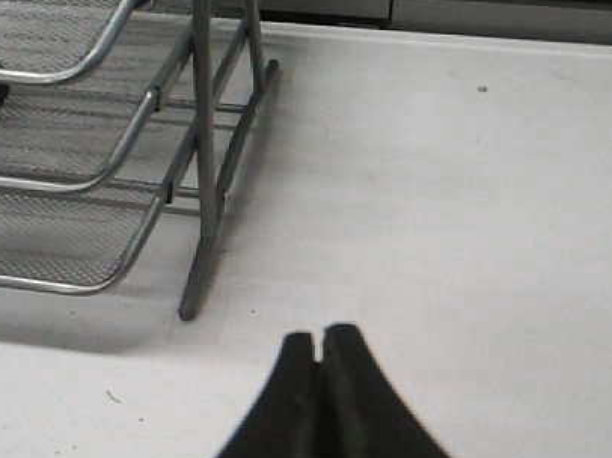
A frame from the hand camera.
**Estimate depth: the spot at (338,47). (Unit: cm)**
around 65.2 cm

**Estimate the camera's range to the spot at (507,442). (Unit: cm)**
around 36.9 cm

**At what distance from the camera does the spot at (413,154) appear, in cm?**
around 54.0 cm

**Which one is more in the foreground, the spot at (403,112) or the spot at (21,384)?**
the spot at (21,384)

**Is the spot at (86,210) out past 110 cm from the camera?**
nope

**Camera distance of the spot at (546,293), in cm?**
around 44.0 cm

